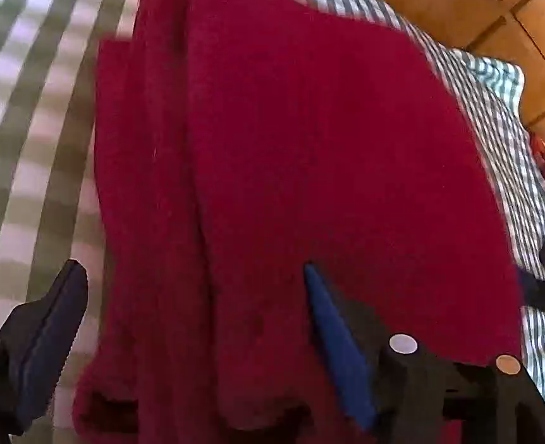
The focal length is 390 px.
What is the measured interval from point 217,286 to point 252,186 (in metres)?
0.036

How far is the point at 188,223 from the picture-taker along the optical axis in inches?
5.05

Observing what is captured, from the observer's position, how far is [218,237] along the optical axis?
0.124 meters

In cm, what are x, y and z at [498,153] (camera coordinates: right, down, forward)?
(34.6, -8.9, 51.5)

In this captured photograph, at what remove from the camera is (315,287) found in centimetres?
11.9

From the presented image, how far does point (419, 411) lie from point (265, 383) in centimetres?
5.0

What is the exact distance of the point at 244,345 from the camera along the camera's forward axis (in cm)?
11.3

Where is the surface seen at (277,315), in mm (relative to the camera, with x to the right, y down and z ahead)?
(2, 29, 119)

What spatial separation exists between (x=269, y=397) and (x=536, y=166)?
83.1 cm

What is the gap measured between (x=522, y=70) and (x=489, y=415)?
0.916 m

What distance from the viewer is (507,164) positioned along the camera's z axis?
0.526 metres

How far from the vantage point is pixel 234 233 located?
0.126m

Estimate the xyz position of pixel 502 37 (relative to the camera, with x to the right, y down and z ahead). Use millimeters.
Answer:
(481, -339, 623)

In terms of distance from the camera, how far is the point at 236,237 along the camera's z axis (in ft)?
0.414

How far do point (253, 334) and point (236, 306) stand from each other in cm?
1.0

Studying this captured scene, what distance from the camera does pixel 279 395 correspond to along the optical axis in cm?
10.2

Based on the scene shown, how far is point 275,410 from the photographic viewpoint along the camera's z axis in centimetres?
10.3

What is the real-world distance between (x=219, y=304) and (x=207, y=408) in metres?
0.034
